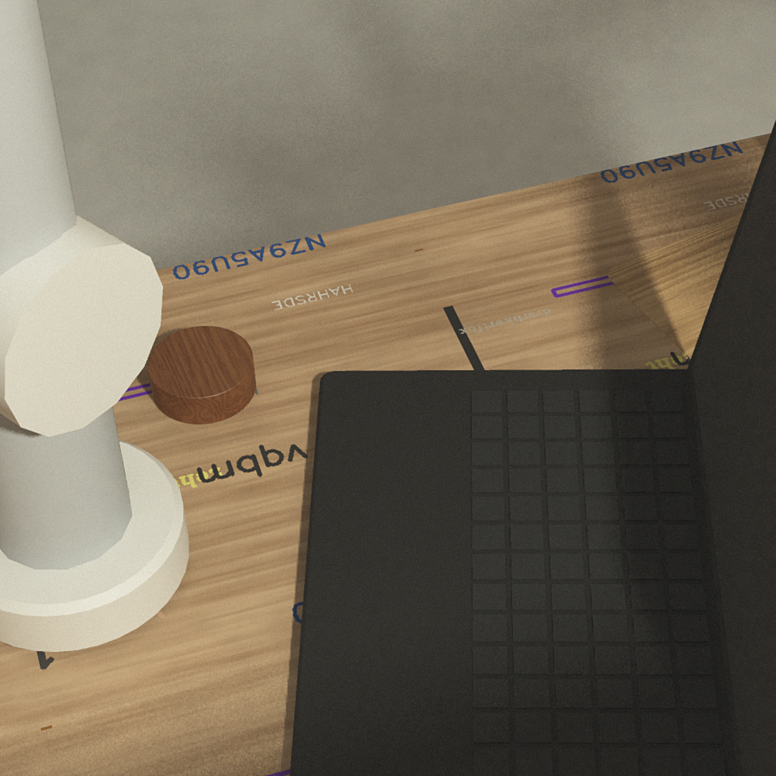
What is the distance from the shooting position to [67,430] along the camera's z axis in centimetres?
82.6

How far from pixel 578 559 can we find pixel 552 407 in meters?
0.106

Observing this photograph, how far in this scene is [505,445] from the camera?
98.9 centimetres

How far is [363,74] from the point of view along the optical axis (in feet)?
8.556

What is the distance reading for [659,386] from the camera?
1017mm

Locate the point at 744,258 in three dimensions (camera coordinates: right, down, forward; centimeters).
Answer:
(17.5, -6.4, 93.5)

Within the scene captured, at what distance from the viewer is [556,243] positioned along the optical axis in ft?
3.680

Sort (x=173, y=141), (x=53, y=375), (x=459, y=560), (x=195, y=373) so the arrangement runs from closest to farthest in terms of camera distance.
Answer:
(x=53, y=375), (x=459, y=560), (x=195, y=373), (x=173, y=141)

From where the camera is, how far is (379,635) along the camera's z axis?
903 millimetres

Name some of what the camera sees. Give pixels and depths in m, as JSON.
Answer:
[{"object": "cylinder", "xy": [202, 375], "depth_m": 1.023}]

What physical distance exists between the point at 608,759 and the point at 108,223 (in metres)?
1.654

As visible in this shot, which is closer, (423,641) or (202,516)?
(423,641)

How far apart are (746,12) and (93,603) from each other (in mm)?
1999

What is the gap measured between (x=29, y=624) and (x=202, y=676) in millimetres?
86

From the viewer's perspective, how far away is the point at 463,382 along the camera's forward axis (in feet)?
3.359

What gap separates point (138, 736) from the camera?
0.881 m

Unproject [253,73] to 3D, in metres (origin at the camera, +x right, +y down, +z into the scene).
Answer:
(-0.185, -0.432, 2.618)

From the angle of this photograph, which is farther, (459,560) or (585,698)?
(459,560)
